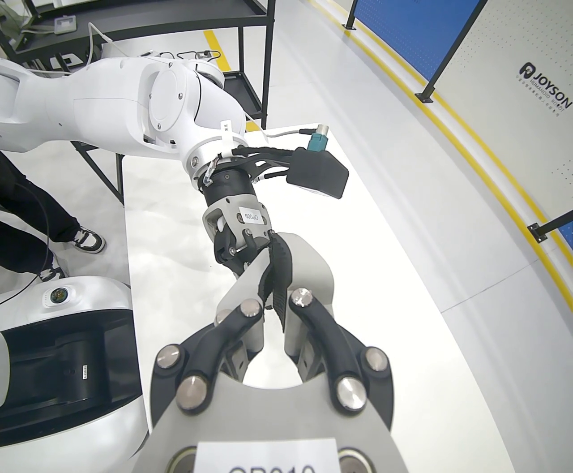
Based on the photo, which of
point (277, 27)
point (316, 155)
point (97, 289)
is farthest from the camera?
point (277, 27)

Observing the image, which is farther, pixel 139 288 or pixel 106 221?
pixel 106 221

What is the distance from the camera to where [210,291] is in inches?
16.53

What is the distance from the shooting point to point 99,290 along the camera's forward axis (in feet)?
1.968

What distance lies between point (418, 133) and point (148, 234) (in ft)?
5.879

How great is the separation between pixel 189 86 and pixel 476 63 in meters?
1.971

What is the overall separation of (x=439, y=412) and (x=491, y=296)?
106.9 centimetres

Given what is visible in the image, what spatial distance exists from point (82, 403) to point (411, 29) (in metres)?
2.763

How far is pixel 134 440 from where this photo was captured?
489mm

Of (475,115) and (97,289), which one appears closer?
(97,289)

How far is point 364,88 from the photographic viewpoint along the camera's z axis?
5.509 ft

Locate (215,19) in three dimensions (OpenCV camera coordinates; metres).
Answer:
(-0.200, -0.655, 0.619)

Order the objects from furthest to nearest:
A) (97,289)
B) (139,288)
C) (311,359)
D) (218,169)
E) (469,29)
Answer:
(469,29) > (97,289) > (139,288) > (218,169) > (311,359)

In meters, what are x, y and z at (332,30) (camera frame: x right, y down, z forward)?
(0.527, -2.069, 2.086)

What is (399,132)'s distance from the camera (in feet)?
4.870

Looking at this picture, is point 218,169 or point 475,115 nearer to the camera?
point 218,169

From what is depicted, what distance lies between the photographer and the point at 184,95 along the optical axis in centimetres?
22.0

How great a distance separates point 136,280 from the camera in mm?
411

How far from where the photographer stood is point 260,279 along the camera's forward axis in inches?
3.99

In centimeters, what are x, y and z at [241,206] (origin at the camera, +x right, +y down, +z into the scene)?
(-4.0, -2.5, 21.7)

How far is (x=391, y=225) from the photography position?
3.823 ft

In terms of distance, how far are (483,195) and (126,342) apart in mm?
1968

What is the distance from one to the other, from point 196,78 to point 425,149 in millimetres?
1670
